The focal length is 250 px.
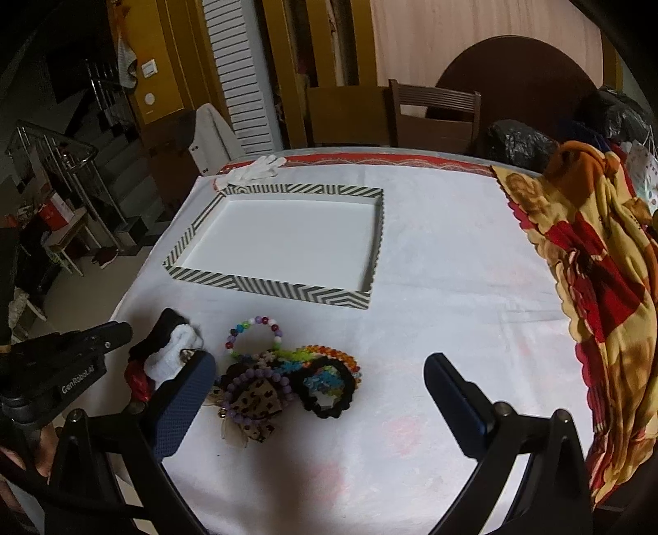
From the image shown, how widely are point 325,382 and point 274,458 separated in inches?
3.88

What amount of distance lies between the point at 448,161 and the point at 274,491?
74.0cm

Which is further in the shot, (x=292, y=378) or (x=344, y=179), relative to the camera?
(x=344, y=179)

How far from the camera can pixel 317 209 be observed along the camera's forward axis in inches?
17.42

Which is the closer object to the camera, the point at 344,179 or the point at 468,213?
the point at 468,213

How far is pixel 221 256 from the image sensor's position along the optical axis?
1.309 feet

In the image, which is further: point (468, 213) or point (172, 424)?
point (468, 213)

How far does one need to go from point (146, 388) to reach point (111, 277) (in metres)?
2.071

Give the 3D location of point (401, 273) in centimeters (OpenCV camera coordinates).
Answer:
(11.5, -1.1, 33.5)

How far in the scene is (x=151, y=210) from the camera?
201.1 cm

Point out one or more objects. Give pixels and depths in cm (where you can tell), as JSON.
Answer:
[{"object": "black scrunchie", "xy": [327, 389], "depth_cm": 24.5}, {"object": "white-clothed table", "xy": [452, 255], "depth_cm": 34.5}, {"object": "multicoloured bead bracelet", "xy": [254, 334]}, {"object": "empty striped tray", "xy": [267, 284], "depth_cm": 31.1}, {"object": "purple bead bracelet", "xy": [257, 393]}]

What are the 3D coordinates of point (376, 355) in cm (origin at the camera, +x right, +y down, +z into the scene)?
(6.5, 8.3, 26.8)

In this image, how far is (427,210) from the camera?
16.52 inches

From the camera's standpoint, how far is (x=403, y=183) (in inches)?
19.01

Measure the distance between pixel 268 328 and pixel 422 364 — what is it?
188mm

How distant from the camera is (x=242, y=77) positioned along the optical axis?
0.816m

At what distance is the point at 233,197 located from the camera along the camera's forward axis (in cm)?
50.0

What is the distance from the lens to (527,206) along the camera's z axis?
15.33 inches
